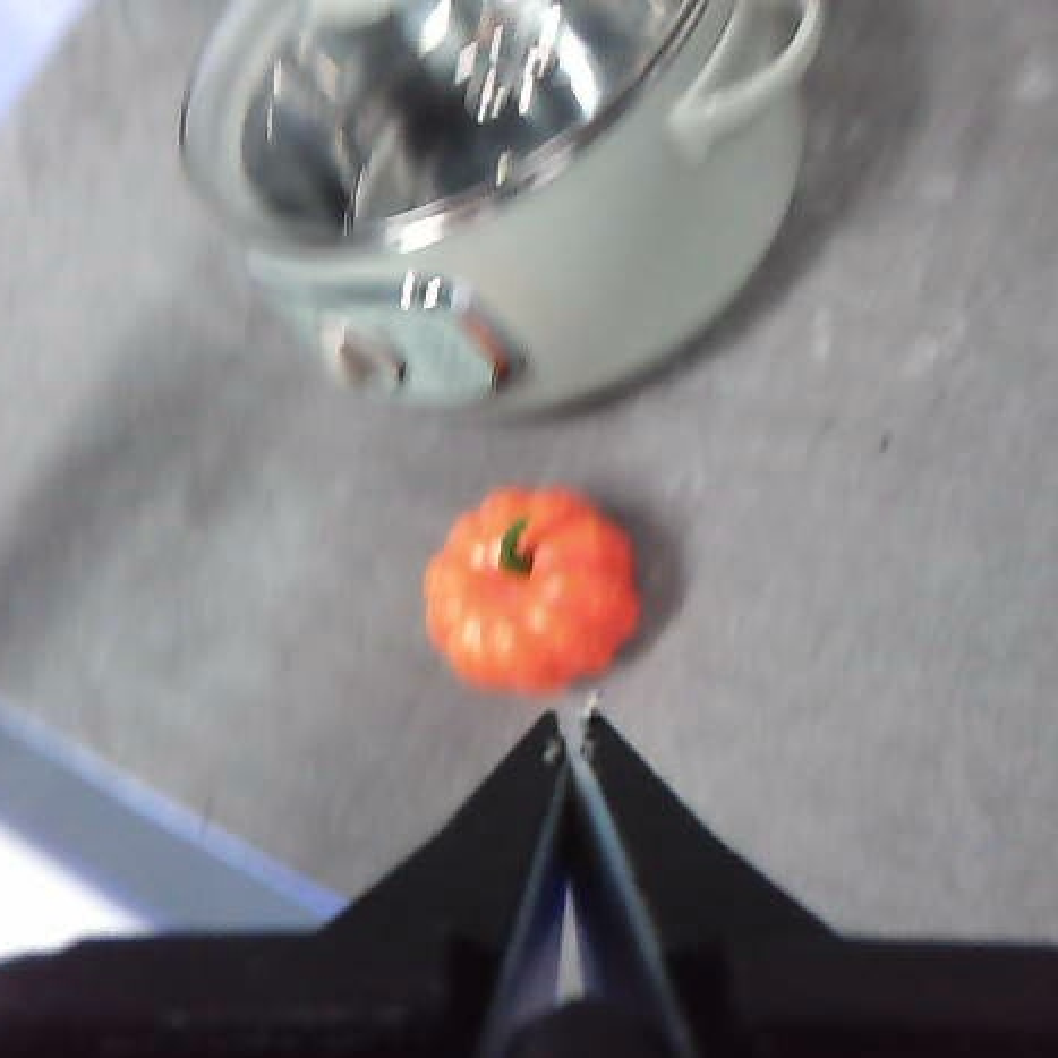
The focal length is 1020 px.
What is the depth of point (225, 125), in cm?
45.3
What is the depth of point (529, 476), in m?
0.462
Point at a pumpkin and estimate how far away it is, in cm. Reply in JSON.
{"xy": [533, 587], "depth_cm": 37.6}
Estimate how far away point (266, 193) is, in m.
0.446
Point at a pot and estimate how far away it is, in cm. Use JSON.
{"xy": [519, 193], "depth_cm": 34.0}
